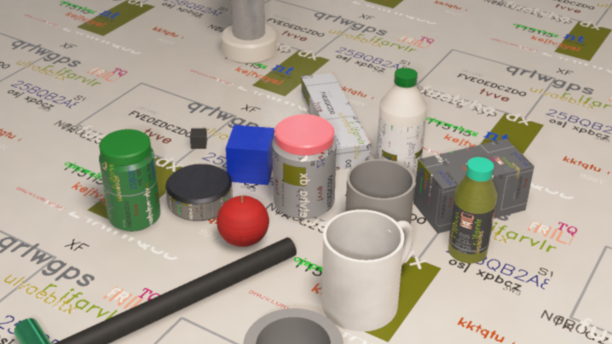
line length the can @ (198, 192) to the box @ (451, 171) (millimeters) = 319
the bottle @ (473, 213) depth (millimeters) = 1010
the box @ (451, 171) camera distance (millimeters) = 1085
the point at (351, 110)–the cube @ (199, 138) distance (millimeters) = 223
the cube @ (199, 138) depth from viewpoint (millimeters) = 1237
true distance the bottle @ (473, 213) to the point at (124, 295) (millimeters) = 413
